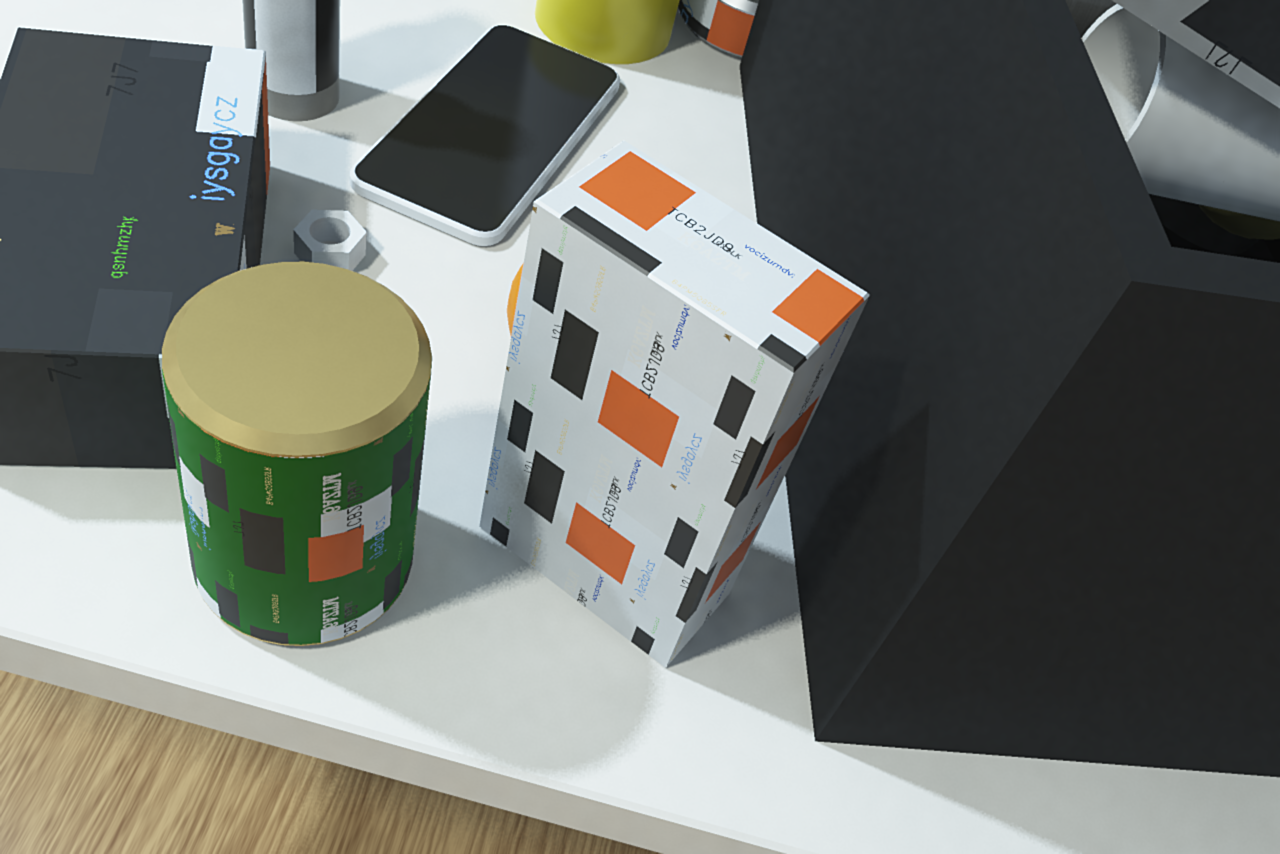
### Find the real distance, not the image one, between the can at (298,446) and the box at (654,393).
98 mm

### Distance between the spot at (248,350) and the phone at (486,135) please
272 mm

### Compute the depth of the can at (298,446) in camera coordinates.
326 mm

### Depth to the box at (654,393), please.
349 mm

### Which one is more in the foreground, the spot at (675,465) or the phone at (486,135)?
The spot at (675,465)

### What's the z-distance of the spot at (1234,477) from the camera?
310 mm

